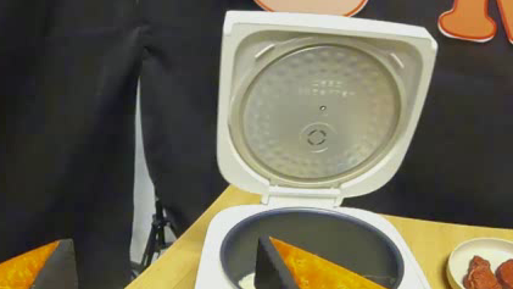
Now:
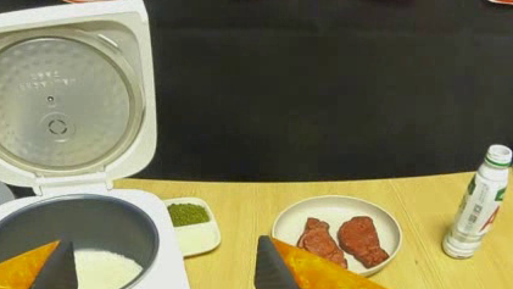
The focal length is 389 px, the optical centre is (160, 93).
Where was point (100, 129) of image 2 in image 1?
[354, 146]
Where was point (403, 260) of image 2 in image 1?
out of view
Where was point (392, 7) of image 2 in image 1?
out of view
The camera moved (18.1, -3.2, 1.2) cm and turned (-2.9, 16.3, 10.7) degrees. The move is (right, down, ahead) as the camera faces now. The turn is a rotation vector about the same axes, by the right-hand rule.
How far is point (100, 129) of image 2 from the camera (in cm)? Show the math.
In image 1: (354, 146)
Lens distortion: too large to triangulate
Depth by eye ≈ 45.3 cm
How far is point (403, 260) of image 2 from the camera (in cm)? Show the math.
In image 1: out of view, so can't triangulate
Depth by eye ≈ 42.6 cm
